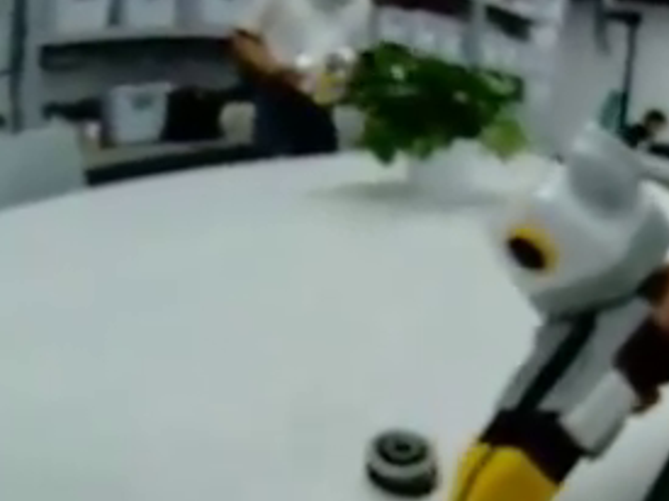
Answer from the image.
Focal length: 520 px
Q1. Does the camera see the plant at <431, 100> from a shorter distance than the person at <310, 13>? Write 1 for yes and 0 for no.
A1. 1

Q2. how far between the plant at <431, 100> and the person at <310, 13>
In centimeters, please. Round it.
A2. 100 cm

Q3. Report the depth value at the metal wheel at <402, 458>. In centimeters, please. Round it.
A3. 27 cm

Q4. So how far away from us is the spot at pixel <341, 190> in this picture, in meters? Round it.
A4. 1.05 m

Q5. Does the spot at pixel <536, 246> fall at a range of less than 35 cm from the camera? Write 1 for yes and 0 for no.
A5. 1

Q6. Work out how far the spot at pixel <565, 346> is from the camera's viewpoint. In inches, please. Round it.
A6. 9 in

